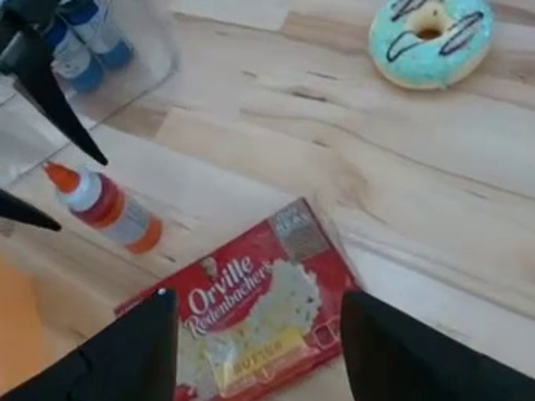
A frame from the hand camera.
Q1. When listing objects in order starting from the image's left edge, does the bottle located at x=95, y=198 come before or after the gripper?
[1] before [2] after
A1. 1

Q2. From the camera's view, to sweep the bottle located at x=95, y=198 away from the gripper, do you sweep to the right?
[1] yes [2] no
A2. 2

